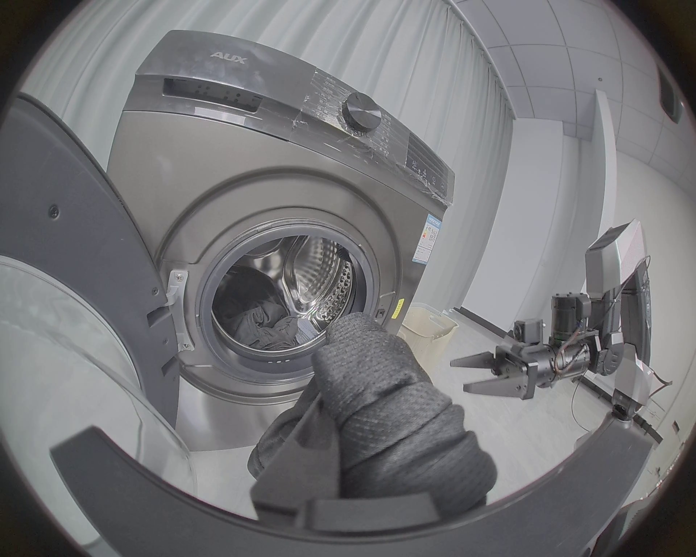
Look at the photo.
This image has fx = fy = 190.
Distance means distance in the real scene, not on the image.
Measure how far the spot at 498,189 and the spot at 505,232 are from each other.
Approx. 21.0 in
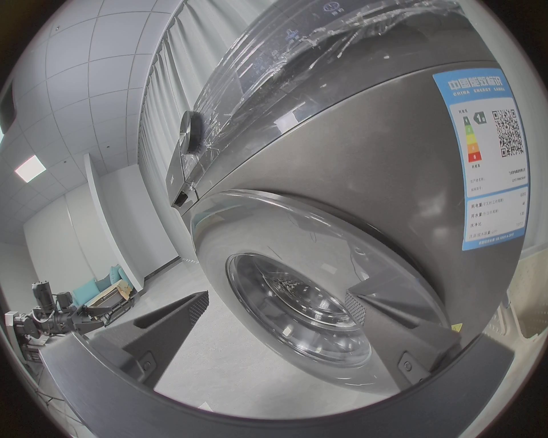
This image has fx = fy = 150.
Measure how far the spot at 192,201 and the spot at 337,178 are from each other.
Approx. 9.6 in
